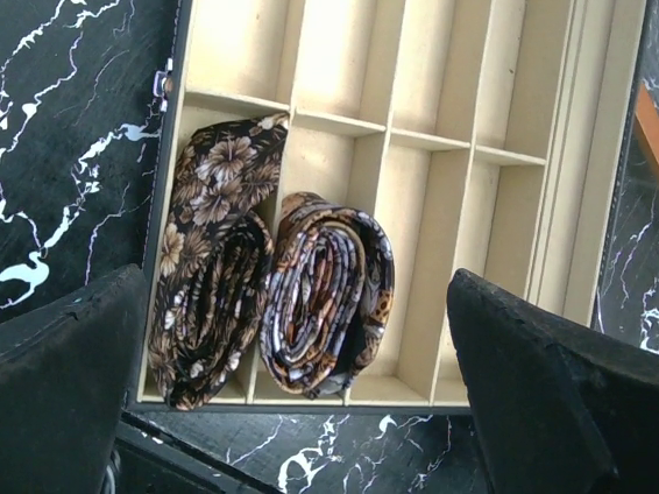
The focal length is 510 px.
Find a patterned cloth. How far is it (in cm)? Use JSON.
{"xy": [331, 281], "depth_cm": 25.7}
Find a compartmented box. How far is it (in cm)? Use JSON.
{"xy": [437, 46], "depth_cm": 32.9}
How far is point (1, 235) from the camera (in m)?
0.278
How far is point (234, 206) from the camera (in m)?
0.238
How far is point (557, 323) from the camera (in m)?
0.101
